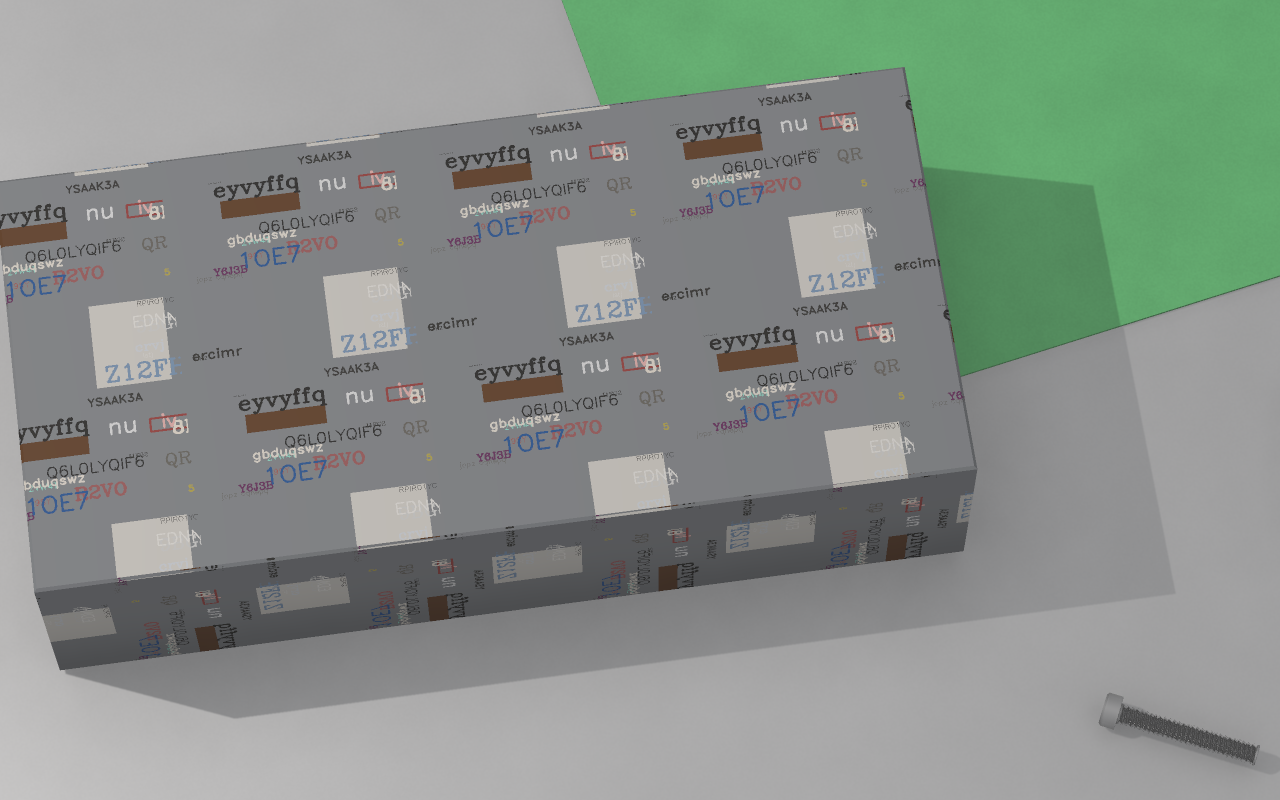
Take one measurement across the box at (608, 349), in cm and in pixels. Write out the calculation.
Physical size ≈ 24.8 cm
Endpoints: (18, 427), (947, 305)
Size in pixels = √((947 − 18)² + (427 − 305)²) = 937 px
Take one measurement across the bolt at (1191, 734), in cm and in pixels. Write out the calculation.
Physical size ≈ 4.3 cm
Endpoints: (1103, 708), (1257, 755)
Size in pixels = √((1257 − 1103)² + (755 − 708)²) = 161 px
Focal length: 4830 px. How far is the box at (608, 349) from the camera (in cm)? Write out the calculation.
Depth = focal length × physical size ÷ size in pixels = 4830 × 24.8 ÷ 937 = 127.8 cm
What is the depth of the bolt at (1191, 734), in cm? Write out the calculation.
Depth = focal length × physical size ÷ size in pixels = 4830 × 4.3 ÷ 161 = 129.0 cm
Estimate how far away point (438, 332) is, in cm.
128.4
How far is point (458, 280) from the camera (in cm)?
129.0
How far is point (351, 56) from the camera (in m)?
1.386
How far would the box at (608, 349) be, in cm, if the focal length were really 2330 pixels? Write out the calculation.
Depth = focal length × physical size ÷ size in pixels = 2330 × 24.8 ÷ 937 = 61.7 cm
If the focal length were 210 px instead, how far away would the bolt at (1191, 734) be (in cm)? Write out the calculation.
Depth = focal length × physical size ÷ size in pixels = 210 × 4.3 ÷ 161 = 5.6 cm
